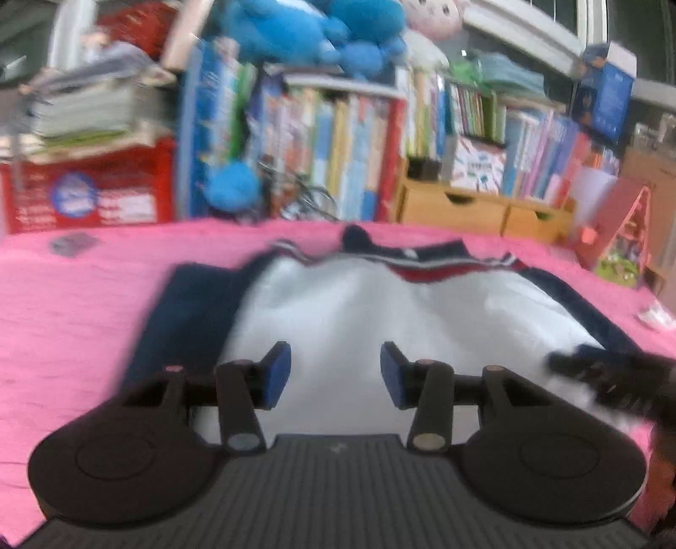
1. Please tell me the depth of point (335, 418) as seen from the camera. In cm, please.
17 centimeters
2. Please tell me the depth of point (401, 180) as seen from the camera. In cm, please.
51 centimeters
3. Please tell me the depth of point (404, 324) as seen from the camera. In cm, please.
24 centimeters
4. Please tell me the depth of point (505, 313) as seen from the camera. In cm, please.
27 centimeters
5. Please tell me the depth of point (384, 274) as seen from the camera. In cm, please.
28 centimeters
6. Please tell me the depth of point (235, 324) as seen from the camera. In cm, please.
22 centimeters
